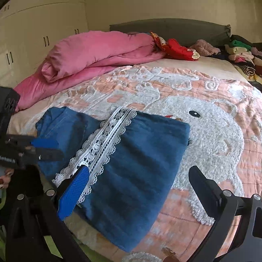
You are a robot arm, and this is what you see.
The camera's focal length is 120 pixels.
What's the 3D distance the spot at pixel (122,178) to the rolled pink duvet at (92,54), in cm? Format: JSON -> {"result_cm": 60.2}
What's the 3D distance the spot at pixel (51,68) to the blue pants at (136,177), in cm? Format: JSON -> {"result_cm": 65.0}
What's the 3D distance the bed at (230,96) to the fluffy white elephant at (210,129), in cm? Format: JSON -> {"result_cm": 24.9}
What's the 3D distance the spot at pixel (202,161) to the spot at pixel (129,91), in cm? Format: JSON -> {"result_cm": 31.6}
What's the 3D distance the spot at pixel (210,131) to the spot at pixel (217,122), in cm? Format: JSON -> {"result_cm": 4.9}
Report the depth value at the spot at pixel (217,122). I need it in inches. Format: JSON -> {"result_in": 9.5}
